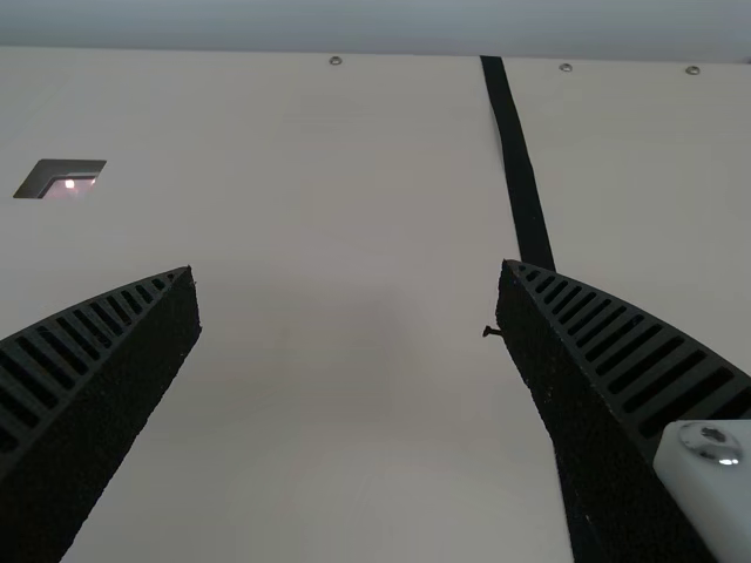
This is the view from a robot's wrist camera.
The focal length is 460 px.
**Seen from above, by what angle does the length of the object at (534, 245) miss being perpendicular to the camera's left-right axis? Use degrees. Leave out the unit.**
2

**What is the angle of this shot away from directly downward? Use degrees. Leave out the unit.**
36

